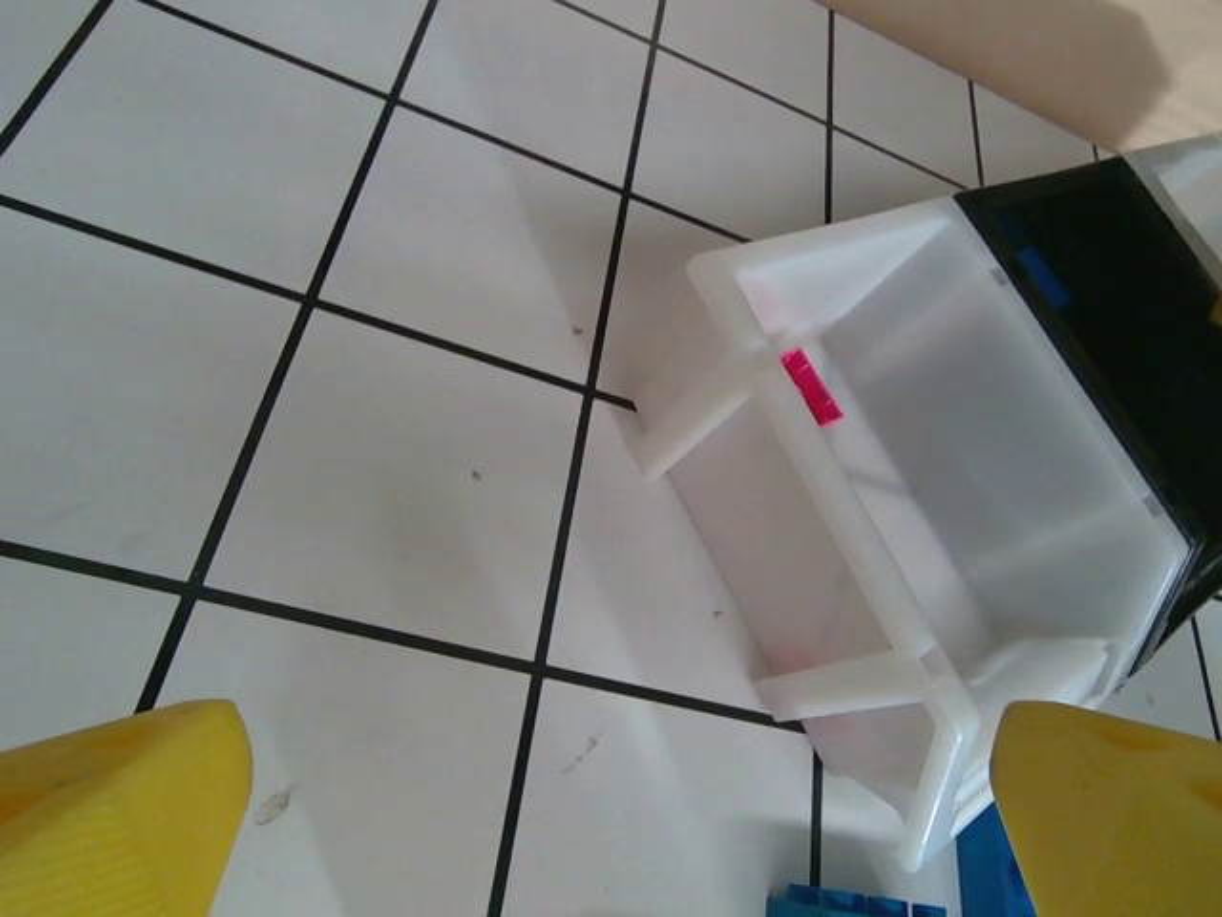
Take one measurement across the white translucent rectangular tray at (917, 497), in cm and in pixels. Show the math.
Real span ≈ 13.3 cm
Opposite edges: (742, 607), (1075, 380)
Span in pixels = √((1075 - 742)² + (607 - 380)²) = 403 px
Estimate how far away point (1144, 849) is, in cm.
6.9
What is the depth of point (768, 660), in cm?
25.6
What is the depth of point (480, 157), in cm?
29.8
